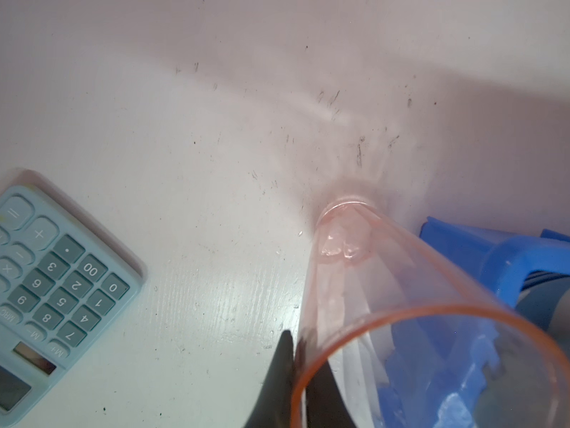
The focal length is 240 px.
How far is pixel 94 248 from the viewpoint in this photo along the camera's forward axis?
0.657 feet

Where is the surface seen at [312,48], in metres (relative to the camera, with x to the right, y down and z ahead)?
(0.021, -0.115, 0.174)

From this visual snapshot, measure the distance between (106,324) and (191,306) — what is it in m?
0.067

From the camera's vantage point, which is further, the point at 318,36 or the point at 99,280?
the point at 99,280

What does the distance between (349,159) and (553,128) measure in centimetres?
16.7

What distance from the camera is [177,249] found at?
21.2cm

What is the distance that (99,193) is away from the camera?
20.3 cm

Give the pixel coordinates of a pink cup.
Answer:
(399, 296)

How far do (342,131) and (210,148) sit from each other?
10.6 cm

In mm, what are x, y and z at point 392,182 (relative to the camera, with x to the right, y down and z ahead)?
(89, -24, 193)

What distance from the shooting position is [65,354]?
21.0cm

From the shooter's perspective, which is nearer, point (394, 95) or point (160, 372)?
point (394, 95)

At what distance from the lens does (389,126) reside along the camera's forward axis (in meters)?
0.184

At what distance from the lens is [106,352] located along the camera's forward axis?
23.7 centimetres

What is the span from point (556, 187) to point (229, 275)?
0.289 m

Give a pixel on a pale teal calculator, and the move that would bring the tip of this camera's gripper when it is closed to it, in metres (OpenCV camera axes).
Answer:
(40, 293), offset (-0.196, 0.008, 0.106)

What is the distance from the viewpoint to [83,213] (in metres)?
0.207

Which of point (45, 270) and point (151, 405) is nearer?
point (45, 270)

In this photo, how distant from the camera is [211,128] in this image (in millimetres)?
189
